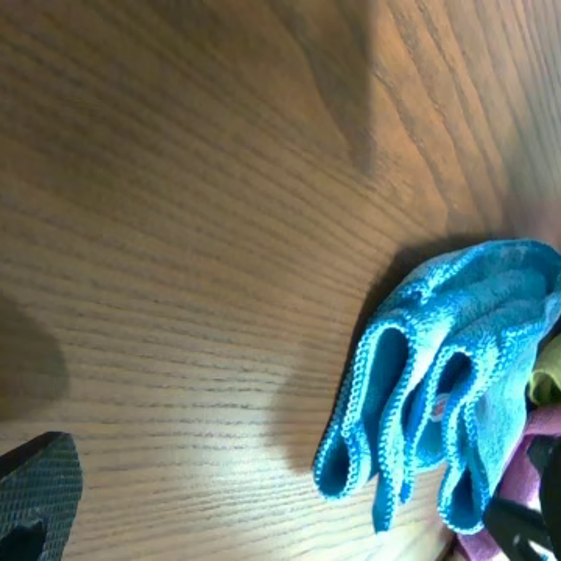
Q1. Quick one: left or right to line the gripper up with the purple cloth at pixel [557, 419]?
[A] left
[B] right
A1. [B] right

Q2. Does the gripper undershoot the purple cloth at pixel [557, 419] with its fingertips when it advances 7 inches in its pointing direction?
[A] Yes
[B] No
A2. [A] Yes

